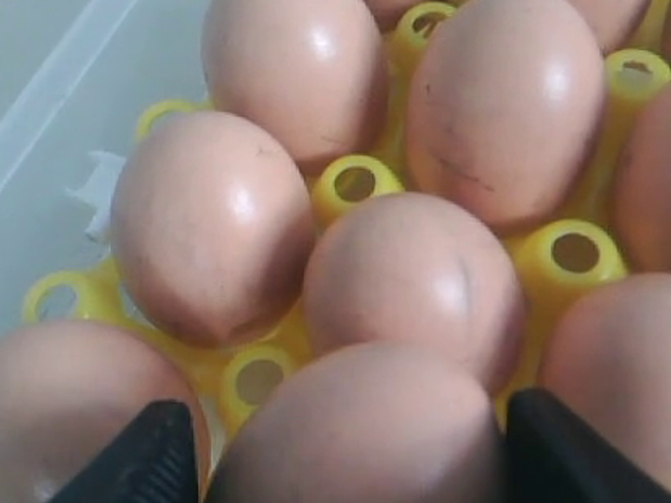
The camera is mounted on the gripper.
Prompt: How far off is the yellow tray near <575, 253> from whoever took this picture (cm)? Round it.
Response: Approx. 16 centimetres

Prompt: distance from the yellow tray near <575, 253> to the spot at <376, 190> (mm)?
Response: Approx. 43 millimetres

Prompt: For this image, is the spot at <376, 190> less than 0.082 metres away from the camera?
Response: No

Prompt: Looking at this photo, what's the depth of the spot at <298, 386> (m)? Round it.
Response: Approx. 0.11 metres

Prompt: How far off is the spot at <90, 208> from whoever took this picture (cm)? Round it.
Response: Approx. 20 centimetres

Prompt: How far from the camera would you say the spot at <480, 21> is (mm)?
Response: Approx. 158 millimetres

